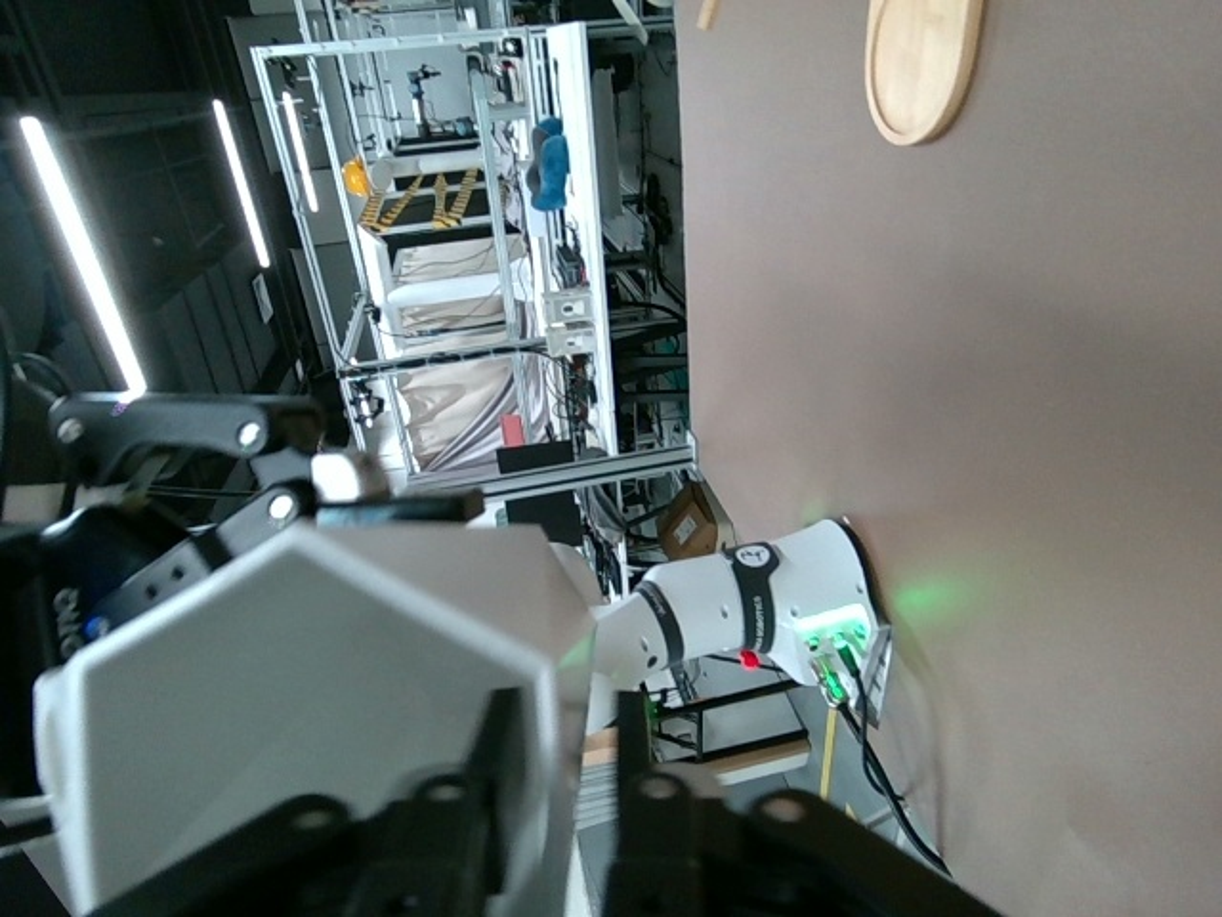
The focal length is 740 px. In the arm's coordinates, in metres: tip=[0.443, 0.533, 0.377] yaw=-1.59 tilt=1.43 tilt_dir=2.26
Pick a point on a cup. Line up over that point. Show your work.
Cup: at (287, 709)
Spot straight below the gripper: (577, 728)
Gap right in the image: about -0.007 m
Gap up in the image: about 0.018 m
Image right, in the arm's axes = (cos(yaw), sin(yaw)) = (cos(-1.59), sin(-1.59)) = (-0.019, -1.000)
Image up, in the arm's axes = (-sin(yaw), cos(yaw)) = (1.000, -0.019)
Move = gap right * image right + gap up * image up = -0.007 * (-0.019, -1.000) + 0.018 * (1.000, -0.019) = (0.018, 0.007) m
Goal = tip + move = (0.443, 0.533) + (0.018, 0.007) = (0.461, 0.540) m
Distance to move = sqrt(0.018^2 + 0.007^2) = 0.019 m
Lined up before the move (within 0.02 m)? 0.019 < 0.02, so yes
